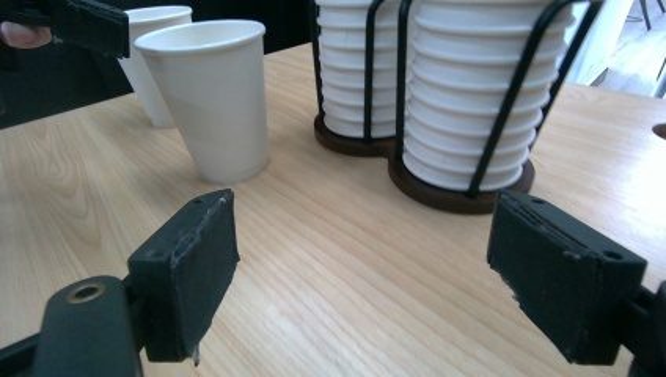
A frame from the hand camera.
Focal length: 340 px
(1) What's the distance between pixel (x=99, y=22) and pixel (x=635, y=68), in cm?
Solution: approximately 282.3 centimeters
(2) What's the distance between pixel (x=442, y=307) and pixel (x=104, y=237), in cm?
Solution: approximately 22.4 centimeters
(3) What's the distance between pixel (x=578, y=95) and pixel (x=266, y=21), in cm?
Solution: approximately 118.3 centimeters
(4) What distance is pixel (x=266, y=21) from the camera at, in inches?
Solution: approximately 51.1 inches
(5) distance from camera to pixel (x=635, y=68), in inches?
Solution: approximately 82.0 inches
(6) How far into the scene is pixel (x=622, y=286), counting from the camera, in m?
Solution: approximately 0.061 meters
